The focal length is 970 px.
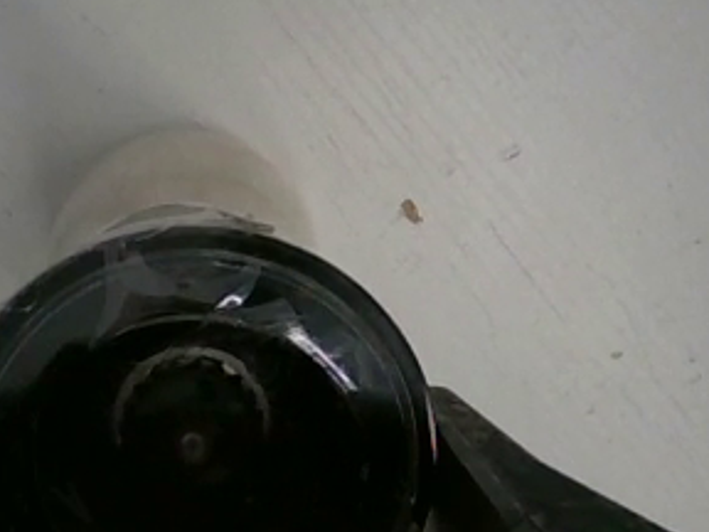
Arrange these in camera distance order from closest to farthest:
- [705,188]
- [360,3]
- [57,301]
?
1. [57,301]
2. [360,3]
3. [705,188]

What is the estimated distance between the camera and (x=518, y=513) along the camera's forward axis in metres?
0.10

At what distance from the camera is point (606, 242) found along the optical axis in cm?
26.4

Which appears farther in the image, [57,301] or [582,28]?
[582,28]

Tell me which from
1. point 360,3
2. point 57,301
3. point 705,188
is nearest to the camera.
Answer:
point 57,301

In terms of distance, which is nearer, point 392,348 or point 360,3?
point 392,348

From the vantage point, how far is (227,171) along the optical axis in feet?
0.76

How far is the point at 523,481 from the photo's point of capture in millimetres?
103

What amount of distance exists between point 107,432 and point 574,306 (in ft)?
0.57

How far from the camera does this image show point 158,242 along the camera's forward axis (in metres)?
0.12

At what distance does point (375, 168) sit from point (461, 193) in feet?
0.08

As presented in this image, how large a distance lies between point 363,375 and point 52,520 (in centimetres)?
4.3

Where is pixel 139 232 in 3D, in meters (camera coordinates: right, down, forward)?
(-0.026, -0.004, 0.116)

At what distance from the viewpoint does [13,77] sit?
8.92 inches

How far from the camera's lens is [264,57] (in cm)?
23.7

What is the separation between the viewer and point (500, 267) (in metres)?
0.26

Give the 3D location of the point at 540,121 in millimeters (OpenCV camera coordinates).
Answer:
(46, -36, 253)

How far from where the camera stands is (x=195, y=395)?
0.12 m

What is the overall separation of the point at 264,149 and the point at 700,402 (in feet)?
0.46

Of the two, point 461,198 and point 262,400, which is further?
point 461,198

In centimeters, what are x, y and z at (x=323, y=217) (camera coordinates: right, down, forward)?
(-0.8, -1.2, 24.8)

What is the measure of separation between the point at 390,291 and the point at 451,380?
3.1 cm
